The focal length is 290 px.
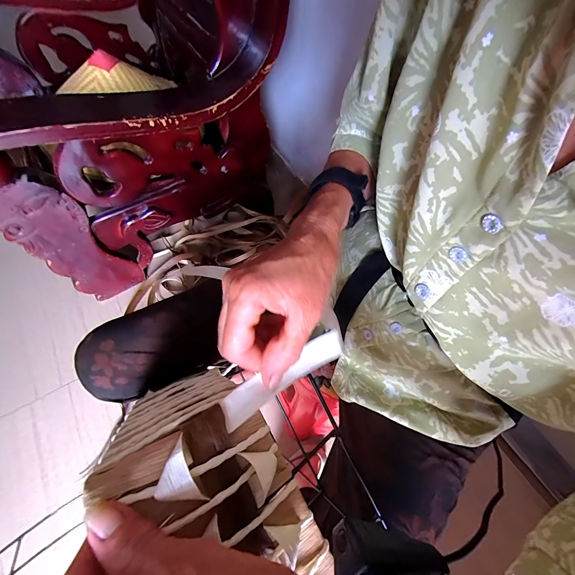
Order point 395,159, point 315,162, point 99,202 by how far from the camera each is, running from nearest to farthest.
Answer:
point 395,159, point 99,202, point 315,162

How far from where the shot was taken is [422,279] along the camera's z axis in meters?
0.23

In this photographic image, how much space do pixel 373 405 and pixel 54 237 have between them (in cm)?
77.7

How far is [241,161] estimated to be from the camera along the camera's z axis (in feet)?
2.62

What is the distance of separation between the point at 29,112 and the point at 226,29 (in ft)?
1.31

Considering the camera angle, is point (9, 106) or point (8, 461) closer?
point (9, 106)

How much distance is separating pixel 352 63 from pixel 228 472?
1111 mm

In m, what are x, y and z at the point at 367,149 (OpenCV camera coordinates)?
(0.083, -0.142, 0.296)

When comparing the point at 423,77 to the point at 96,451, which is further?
the point at 96,451

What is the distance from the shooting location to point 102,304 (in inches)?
37.20

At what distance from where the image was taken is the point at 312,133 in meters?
1.02

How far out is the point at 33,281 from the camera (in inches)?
46.86

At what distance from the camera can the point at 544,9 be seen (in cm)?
13.6

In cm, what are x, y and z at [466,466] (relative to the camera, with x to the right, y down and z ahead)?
(20.7, 20.7, 33.2)

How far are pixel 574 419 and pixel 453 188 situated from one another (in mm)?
191

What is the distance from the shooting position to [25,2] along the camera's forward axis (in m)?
0.80

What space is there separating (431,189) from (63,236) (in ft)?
2.63

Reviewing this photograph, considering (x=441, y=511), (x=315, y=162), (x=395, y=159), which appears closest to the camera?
(x=395, y=159)

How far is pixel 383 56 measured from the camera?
8.76 inches

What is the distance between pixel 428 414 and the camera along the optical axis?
34.1cm

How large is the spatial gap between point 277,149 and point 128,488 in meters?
1.05

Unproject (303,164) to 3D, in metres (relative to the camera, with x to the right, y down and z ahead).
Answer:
(0.060, -0.468, 1.088)

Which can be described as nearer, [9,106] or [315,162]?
[9,106]
